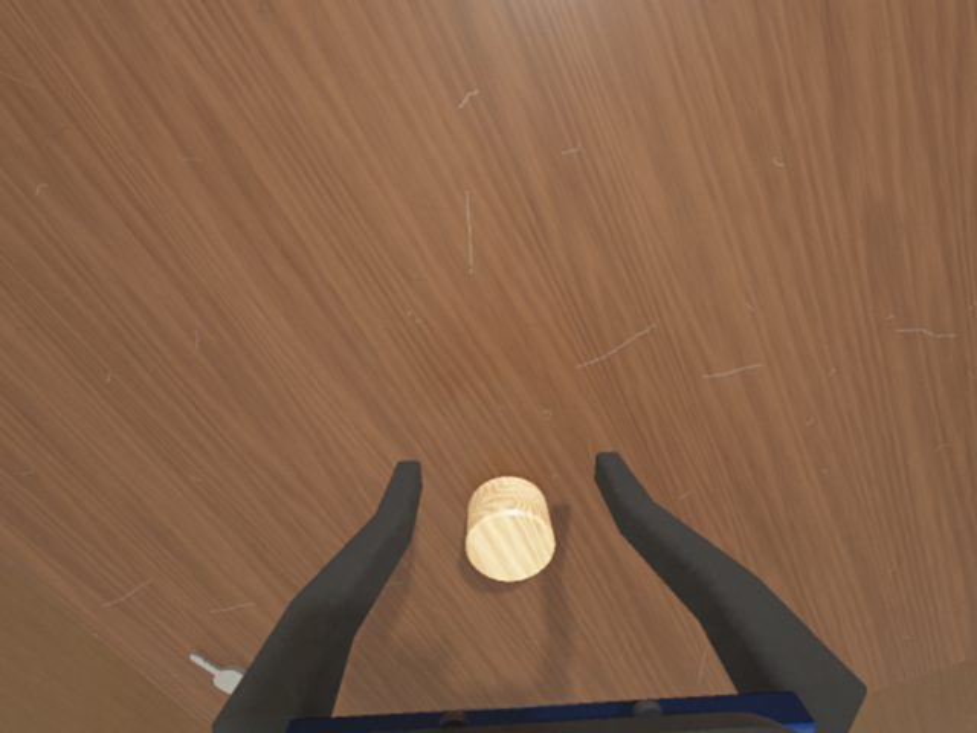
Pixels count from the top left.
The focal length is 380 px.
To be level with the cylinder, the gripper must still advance 14 mm.
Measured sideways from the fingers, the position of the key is 184 mm to the left.
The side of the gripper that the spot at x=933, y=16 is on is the right.
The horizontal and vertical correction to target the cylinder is 2 mm to the right and 44 mm down.
